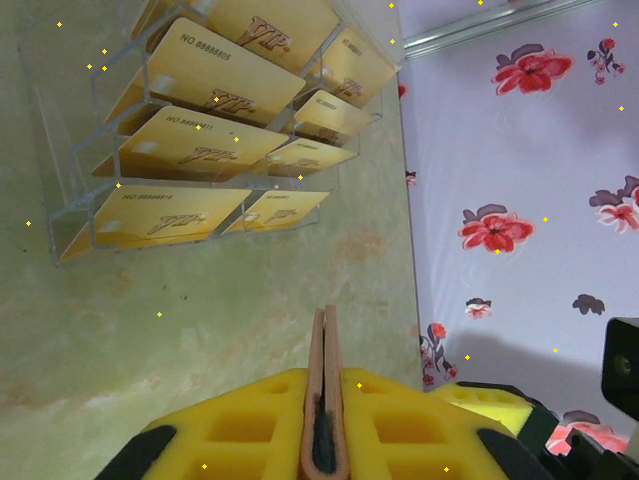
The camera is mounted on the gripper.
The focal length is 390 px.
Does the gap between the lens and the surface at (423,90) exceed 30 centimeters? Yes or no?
Yes.

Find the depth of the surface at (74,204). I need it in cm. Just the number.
16.5

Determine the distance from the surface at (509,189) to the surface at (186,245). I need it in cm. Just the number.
60.4

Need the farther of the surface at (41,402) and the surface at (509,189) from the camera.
surface at (509,189)

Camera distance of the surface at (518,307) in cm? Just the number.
66.3

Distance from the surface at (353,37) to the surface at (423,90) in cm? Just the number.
59.1

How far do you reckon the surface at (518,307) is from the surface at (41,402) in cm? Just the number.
67.8

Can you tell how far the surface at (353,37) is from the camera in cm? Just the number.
21.7

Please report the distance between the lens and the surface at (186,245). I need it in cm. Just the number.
24.3

